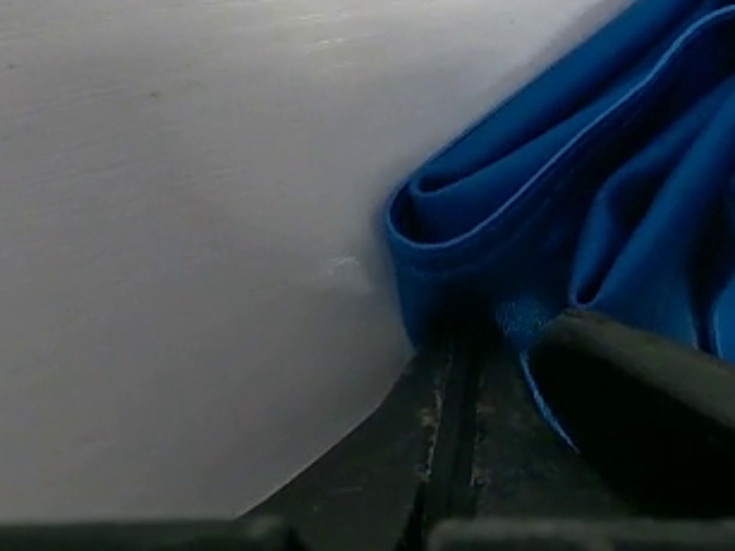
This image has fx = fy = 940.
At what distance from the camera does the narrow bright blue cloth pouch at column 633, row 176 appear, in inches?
5.3
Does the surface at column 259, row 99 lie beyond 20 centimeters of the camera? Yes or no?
no
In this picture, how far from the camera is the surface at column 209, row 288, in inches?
4.8
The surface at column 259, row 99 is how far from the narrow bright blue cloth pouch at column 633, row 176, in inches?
2.2
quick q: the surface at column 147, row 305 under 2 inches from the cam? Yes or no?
no
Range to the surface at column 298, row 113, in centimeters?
11.8
